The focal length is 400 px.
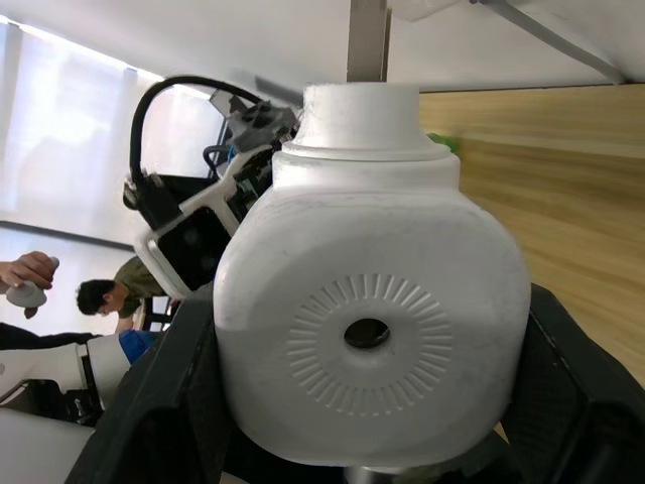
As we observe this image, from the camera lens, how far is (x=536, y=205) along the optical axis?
1.228ft

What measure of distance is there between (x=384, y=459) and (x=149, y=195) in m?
0.181

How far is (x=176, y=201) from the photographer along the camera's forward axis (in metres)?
0.222

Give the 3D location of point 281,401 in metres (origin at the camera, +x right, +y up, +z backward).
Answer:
(-0.008, -0.030, -0.073)

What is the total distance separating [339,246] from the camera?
6.5 centimetres

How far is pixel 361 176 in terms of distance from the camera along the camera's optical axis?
0.069m

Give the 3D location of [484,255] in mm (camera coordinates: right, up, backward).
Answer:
(27, -2, -65)

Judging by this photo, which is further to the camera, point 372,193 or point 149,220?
point 149,220

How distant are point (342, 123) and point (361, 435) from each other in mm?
60

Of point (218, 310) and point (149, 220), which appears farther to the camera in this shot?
point (149, 220)

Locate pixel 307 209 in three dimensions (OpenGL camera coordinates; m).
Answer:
(-0.003, 0.005, -0.067)

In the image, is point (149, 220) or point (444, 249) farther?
point (149, 220)

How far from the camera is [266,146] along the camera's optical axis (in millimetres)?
229

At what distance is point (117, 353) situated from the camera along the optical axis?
0.338m

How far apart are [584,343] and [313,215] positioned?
50 mm

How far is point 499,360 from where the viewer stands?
0.230 ft

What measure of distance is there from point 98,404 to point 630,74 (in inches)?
18.75

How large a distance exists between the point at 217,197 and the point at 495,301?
0.580 feet

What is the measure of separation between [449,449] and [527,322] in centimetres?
3.0

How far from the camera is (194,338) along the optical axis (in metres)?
0.069

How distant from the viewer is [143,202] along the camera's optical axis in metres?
0.209
